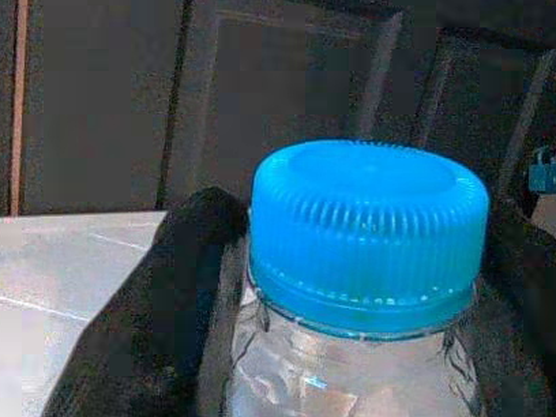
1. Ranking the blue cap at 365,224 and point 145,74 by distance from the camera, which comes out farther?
point 145,74
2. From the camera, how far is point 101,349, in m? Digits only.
0.063
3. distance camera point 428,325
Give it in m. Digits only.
0.069
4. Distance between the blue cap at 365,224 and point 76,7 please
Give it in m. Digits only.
0.399
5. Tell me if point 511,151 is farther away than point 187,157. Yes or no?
Yes.
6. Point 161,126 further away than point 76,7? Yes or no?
Yes.
